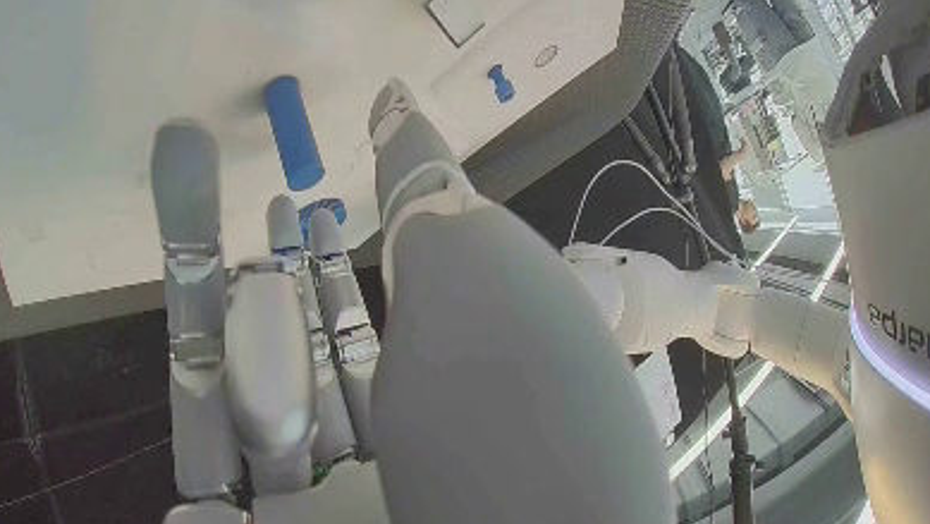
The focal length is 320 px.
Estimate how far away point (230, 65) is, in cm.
11.2
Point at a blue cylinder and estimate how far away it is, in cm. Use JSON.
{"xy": [300, 159], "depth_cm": 12.0}
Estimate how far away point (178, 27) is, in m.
0.083
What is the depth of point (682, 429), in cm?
97.4
